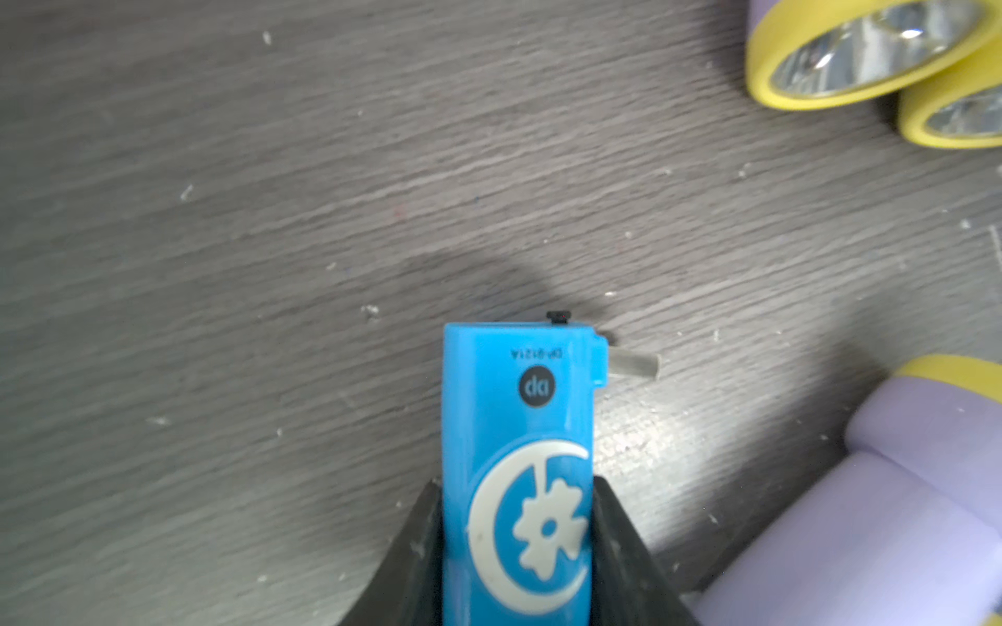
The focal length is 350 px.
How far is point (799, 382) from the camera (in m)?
0.110
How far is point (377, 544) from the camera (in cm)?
9.9
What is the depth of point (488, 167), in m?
0.097
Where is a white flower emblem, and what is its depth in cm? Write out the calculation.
Location: (551, 507)
Endpoints: (520, 517), (581, 541)
Apparent size = sqrt((581 - 520)^2 + (541 - 517)^2) = 66 px
Actual size: about 1.2 cm
Depth = focal length * actual size / apparent size = 350 * 1.2 / 66 = 6.4 cm
